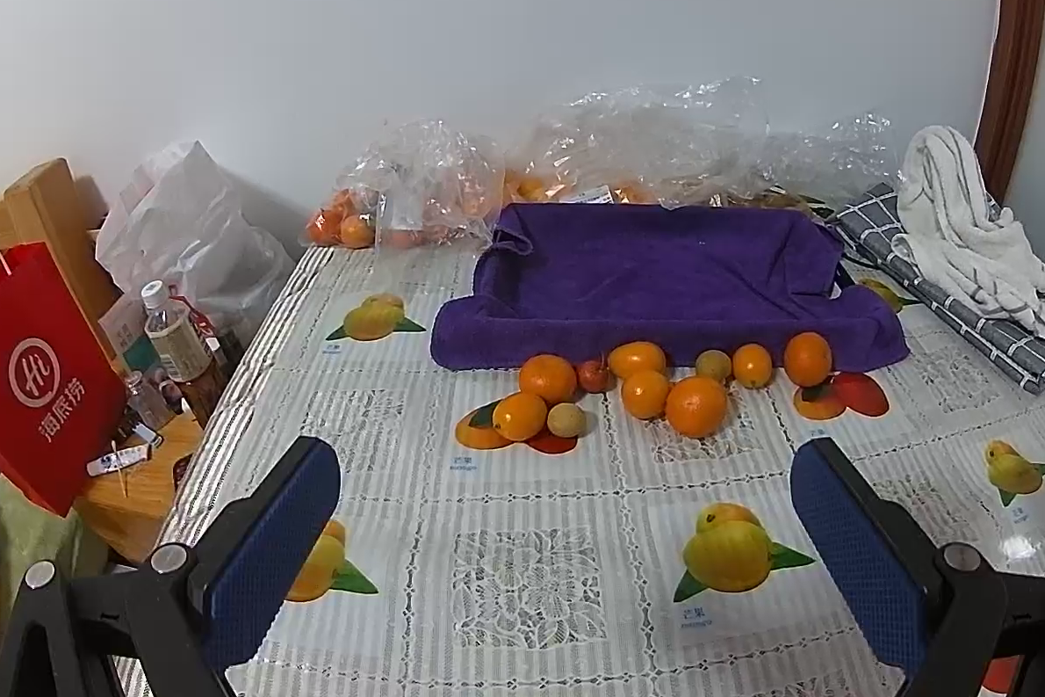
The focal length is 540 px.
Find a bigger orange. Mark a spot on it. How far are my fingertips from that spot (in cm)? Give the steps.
Where the fingertips would meet: pixel (569, 427), depth ≈ 13.1 cm
Bigger orange: pixel (695, 409), depth ≈ 33.6 cm
Ahead = object depth - fingertip depth = 33.6 - 13.1 = 20.5 cm
Right of the fingertips ≈ 8.1 cm
Down from the fingertips ≈ 4.4 cm
Straight-line distance = √(ahead² + right² + down²) = √(20.5² + 8.1² + 4.4²) = 22.5 cm
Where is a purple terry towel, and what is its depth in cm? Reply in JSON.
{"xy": [577, 282], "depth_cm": 50.1}
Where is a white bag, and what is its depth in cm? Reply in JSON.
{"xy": [177, 227], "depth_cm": 49.0}
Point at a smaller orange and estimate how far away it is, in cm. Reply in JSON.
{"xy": [645, 389], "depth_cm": 35.6}
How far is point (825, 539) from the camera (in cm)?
9.0
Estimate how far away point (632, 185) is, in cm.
59.0
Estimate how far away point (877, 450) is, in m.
0.330
